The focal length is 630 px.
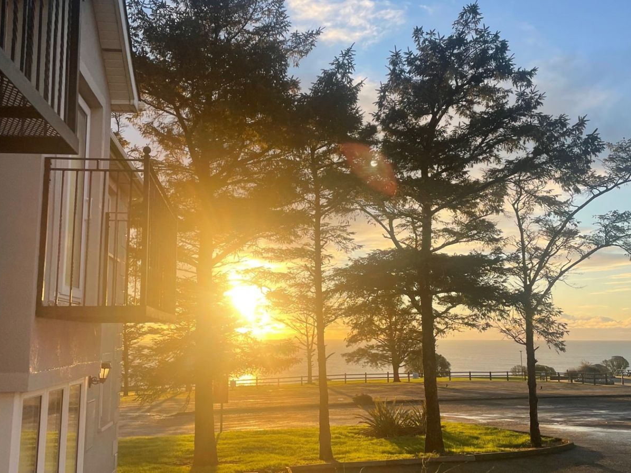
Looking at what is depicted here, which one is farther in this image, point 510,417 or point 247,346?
point 510,417

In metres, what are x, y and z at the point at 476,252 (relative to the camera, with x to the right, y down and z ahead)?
(4.71, 0.47, 18.61)

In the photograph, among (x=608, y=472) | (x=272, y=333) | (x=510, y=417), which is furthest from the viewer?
(x=510, y=417)

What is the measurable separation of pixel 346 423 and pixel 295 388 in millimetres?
23196

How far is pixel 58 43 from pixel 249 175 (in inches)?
492

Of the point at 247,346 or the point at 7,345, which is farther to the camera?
the point at 247,346

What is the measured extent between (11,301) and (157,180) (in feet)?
7.61

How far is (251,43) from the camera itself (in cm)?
1546

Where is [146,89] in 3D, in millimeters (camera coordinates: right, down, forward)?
(-3919, -3407, 14636)

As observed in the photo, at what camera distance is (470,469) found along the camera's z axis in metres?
15.5

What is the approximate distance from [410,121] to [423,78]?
4.39 feet

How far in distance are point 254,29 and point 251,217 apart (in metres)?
4.67

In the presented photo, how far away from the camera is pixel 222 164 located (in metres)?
16.5

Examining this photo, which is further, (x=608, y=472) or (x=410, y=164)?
(x=410, y=164)

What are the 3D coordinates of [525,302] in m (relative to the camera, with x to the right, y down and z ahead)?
(6.02, 1.89, 18.23)

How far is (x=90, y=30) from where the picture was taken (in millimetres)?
7086

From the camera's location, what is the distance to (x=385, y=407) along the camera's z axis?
22.4 metres

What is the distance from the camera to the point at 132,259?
1669cm

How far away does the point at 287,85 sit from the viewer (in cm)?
1556

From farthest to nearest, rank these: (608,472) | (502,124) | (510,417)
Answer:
(510,417) → (502,124) → (608,472)

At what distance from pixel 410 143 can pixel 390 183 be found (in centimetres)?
131

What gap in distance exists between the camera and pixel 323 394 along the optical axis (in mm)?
16956

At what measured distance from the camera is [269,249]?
19.0 metres
